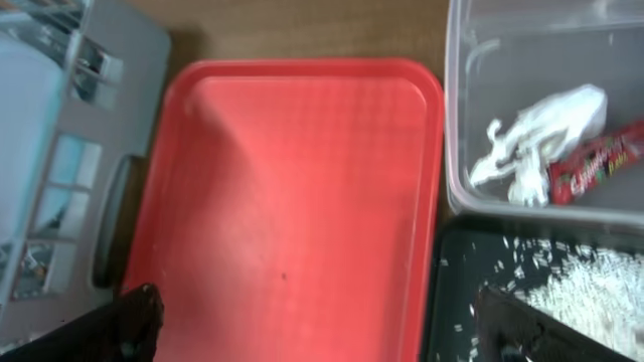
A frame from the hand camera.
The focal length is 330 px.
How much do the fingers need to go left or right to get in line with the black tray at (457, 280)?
right: 11.3 centimetres
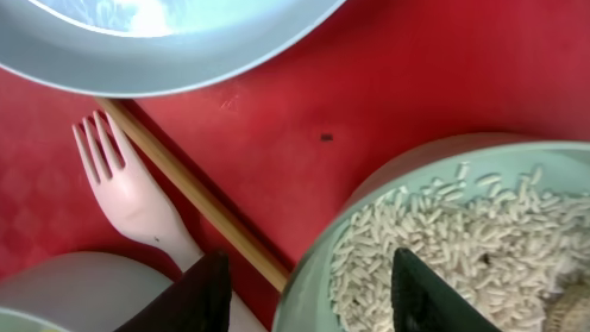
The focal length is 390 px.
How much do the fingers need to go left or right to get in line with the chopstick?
left: 3.5 centimetres
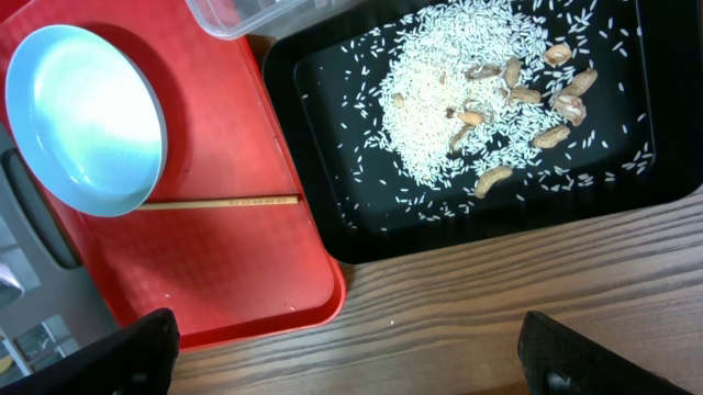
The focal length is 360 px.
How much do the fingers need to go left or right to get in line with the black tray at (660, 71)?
right: 20.7 centimetres
